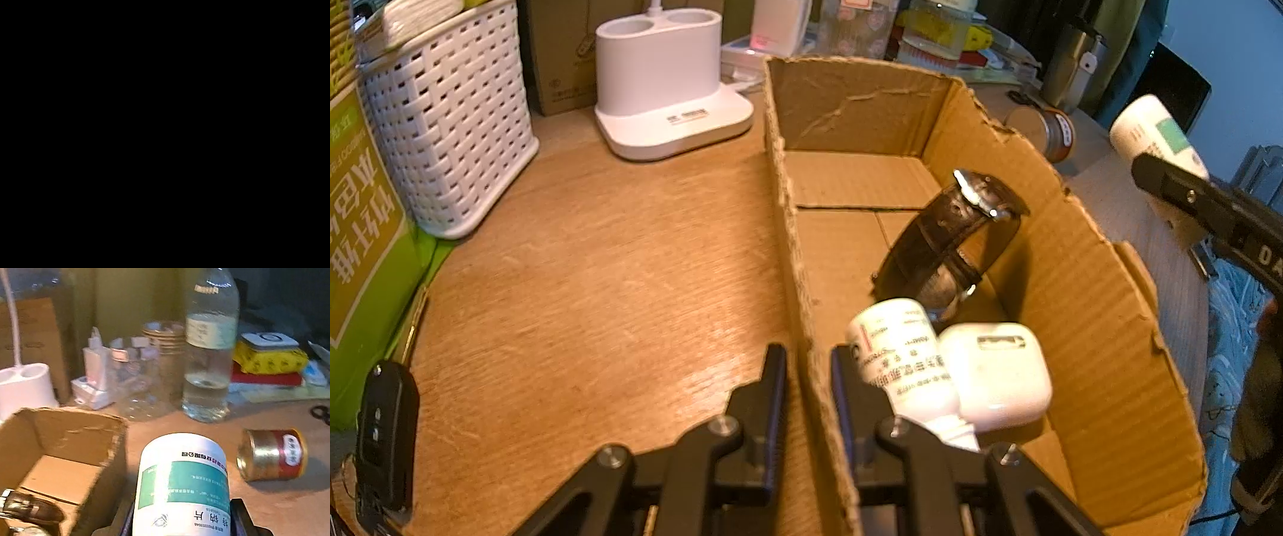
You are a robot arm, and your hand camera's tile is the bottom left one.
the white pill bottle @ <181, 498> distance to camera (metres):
0.093
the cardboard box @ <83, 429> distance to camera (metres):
0.260
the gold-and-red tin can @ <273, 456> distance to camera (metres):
0.240
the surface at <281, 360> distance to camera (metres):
0.426
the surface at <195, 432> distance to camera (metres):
0.347
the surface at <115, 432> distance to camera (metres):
0.251
